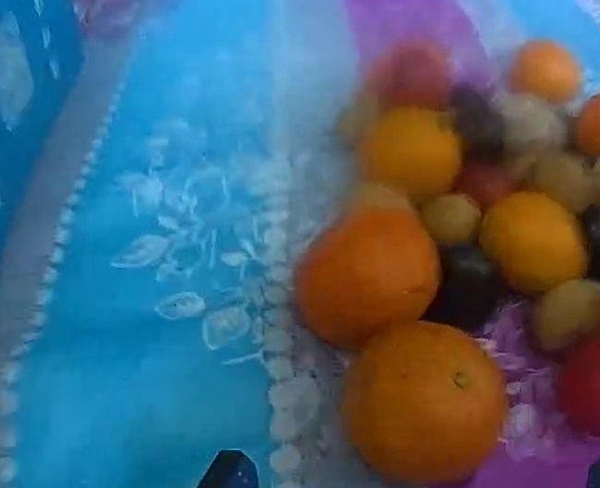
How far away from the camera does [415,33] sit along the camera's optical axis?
0.307 m

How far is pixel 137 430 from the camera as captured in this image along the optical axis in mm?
144

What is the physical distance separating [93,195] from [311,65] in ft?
0.415

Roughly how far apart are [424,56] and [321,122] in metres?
0.053

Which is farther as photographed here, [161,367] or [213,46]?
[213,46]

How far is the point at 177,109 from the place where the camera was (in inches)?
9.73

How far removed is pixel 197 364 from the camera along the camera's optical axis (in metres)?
0.160

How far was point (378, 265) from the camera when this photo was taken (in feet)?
0.489

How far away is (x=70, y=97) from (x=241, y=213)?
124mm

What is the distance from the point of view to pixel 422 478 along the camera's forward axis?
0.127 meters

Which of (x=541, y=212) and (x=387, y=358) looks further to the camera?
(x=541, y=212)

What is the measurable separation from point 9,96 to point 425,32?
22.3 centimetres

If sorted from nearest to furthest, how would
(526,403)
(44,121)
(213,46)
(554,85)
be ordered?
(526,403), (44,121), (554,85), (213,46)

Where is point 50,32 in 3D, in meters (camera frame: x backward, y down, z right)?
(-0.234, -0.099, -0.118)

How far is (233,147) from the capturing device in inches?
9.00

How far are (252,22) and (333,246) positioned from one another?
0.200m

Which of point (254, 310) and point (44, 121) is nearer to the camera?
point (254, 310)

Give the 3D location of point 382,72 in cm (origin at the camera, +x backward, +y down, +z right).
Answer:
(-22.8, -7.1, 3.2)

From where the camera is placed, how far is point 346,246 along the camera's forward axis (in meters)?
0.154

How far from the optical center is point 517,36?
12.54 inches

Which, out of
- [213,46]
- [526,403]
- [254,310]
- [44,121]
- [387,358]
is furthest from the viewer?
[213,46]

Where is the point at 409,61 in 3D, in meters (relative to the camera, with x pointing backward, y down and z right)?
(-0.213, -0.072, 0.040)
